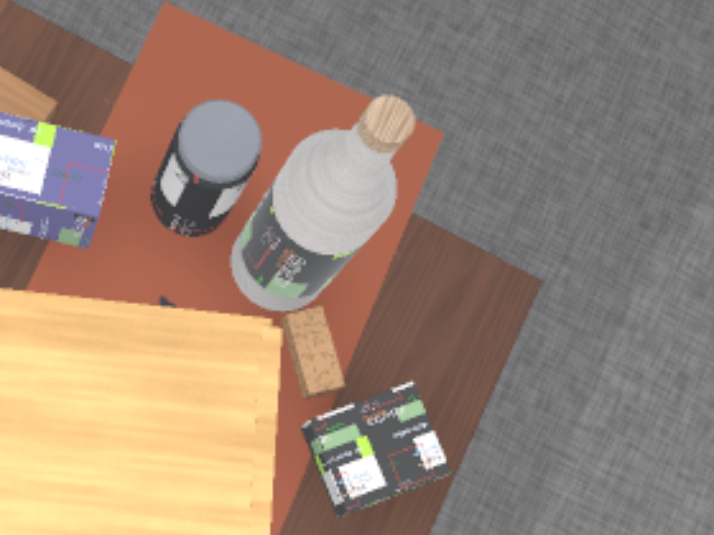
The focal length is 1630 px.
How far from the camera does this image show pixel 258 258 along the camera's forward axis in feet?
3.828

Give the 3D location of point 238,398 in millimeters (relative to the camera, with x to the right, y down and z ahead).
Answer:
(-45, 50, 615)

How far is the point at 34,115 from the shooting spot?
1206mm

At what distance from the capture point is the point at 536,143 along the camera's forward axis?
216.8 centimetres

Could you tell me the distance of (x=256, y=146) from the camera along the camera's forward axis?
1.125 meters

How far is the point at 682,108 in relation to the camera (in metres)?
2.238

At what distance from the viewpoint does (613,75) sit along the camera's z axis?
2226 mm

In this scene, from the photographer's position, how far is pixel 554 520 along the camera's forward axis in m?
2.029

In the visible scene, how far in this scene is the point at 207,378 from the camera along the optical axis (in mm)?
614

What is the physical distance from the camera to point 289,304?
4.008ft
